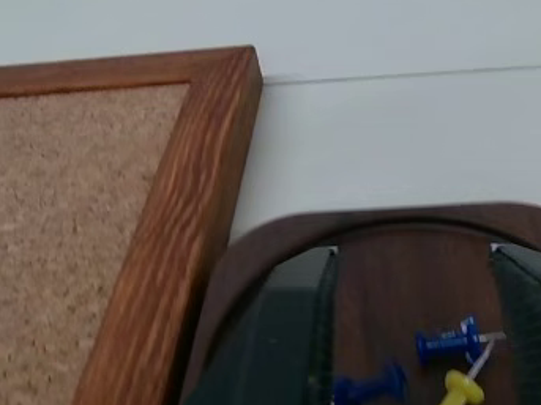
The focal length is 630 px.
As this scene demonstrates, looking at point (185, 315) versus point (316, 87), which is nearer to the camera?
point (185, 315)

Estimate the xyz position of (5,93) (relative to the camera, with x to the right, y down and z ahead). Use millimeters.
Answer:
(-89, -37, 223)

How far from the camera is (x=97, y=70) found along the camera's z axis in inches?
8.74

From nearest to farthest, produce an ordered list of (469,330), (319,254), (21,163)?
1. (319,254)
2. (469,330)
3. (21,163)

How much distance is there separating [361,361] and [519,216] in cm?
5.3

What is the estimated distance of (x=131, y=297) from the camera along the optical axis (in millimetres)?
145

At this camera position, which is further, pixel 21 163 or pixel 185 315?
pixel 21 163

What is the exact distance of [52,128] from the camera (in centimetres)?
20.5

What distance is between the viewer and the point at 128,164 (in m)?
0.184

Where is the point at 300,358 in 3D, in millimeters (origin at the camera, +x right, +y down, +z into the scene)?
(3, 17, 68)

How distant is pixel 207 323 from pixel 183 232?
2.8 cm

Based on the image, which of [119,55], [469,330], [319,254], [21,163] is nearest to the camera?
[319,254]

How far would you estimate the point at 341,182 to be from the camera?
0.567 feet

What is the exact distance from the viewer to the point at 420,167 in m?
0.173

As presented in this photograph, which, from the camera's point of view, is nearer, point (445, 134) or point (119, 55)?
point (445, 134)

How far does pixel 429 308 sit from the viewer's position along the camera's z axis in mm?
134

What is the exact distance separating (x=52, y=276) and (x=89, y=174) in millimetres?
37

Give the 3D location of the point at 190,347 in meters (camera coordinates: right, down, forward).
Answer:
(-0.017, 0.032, 0.138)

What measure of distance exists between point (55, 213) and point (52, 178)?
0.016 metres

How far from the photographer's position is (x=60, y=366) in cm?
13.8

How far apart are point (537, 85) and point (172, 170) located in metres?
0.117

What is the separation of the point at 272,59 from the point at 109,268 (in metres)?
0.101

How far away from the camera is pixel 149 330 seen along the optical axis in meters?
0.137
